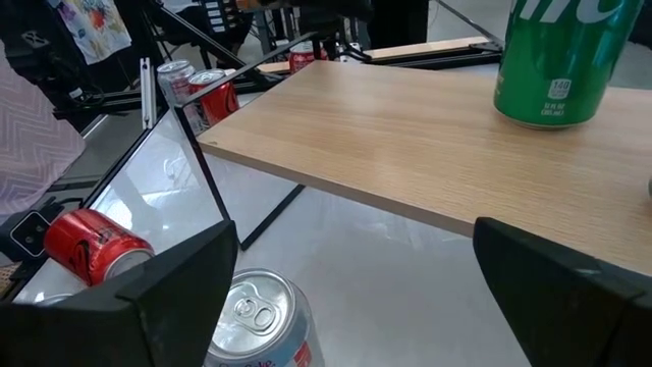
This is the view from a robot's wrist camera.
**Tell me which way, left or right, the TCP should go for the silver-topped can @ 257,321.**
Left.

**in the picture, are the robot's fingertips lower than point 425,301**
No.

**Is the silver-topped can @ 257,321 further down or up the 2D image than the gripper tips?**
Down.

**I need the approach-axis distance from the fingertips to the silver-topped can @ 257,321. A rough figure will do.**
Roughly 4 centimeters.

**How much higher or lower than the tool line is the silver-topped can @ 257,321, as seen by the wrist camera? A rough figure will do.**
7 centimeters down.

